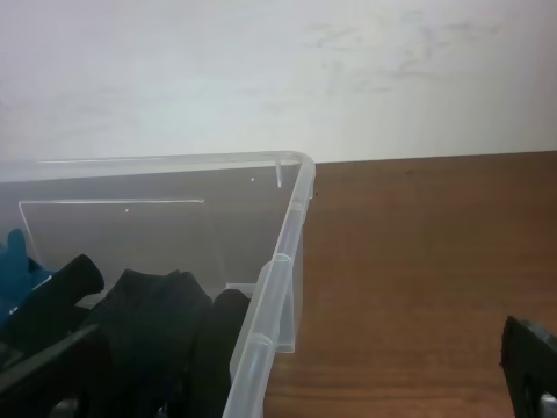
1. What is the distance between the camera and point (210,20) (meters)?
0.536 meters.
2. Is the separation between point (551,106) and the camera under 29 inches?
Yep.
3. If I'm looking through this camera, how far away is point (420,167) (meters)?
0.575 meters.
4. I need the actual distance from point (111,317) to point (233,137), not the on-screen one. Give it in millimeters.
424 millimeters.
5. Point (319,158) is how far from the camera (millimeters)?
628 millimeters.
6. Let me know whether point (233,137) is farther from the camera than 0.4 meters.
Yep.
